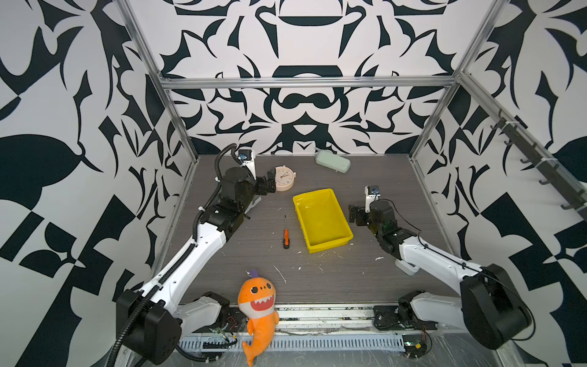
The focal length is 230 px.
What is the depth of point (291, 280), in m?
0.84
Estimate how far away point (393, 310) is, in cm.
76.3
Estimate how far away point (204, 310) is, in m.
0.58
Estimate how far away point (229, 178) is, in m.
0.56
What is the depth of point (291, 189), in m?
1.10
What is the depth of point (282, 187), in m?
1.07
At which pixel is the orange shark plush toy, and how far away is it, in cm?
(256, 298), 72.1 cm
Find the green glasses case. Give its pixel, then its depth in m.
(326, 158), 1.193 m
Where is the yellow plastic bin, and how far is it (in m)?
(324, 225), 0.987 m
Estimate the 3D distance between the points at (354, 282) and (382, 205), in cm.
33.3
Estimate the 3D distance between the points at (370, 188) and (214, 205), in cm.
49.9
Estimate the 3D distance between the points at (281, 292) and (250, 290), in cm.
13.5
